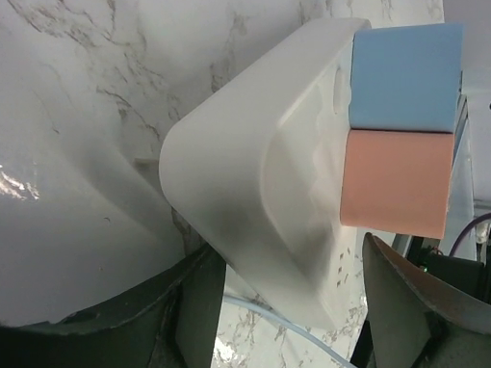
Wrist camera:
Which side of the blue plug at 407,75, left or right as the camera sees it, would you poke so that it slides closer to the strip?

right

First claim: the pink plug at 398,181 is not nearer the camera than the strip. Second claim: the strip is not nearer the camera than the pink plug at 398,181. Which is accurate, the second claim or the first claim?

the first claim

Someone behind the camera has a finger on the blue plug at 407,75. Should I tell them to slide it left or right to reach the strip?

left

Sweeping your gaze up the frame from its lower edge, which would you notice first, the blue plug at 407,75 or the pink plug at 398,181?

the pink plug

If someone said the blue plug at 407,75 is nearer the camera than the strip, would they be wrong or right?

wrong

Scanning this photo from bottom to top, which do you reach first, the blue plug at 407,75 or the strip?

the strip

